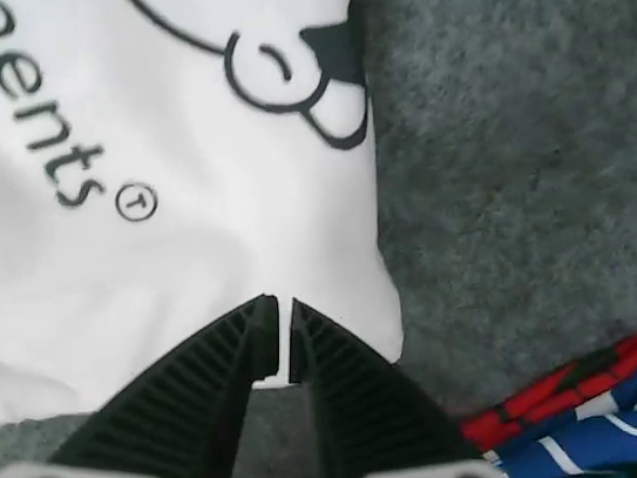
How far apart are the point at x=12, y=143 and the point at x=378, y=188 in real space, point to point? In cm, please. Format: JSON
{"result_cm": 11.2}
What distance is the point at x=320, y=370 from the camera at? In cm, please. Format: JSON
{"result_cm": 10.4}
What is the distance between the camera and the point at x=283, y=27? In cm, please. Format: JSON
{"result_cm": 14.8}
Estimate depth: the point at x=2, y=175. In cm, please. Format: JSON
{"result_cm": 15.2}
